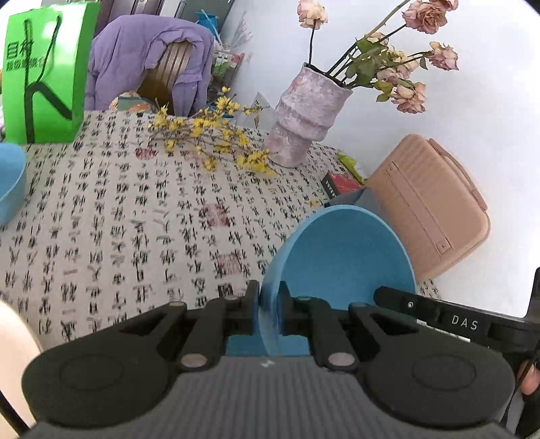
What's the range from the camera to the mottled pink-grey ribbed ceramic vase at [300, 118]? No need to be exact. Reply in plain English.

In camera coordinates, the mottled pink-grey ribbed ceramic vase at [300, 118] has a depth of 0.50 meters.

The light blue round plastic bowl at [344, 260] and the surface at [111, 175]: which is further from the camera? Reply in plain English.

Of the light blue round plastic bowl at [344, 260] and the surface at [111, 175], the camera is farther from the surface at [111, 175].

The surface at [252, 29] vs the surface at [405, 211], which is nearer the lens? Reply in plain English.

Between the surface at [252, 29] and the surface at [405, 211], the lens is nearest to the surface at [405, 211].

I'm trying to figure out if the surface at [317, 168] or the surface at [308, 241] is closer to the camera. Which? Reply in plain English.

Comparing how far the surface at [317, 168] and the surface at [308, 241] are from the camera, the nearer is the surface at [308, 241].

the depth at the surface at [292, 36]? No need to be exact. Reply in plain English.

Relative to the camera, the surface at [292, 36] sits at a depth of 1.15 meters.

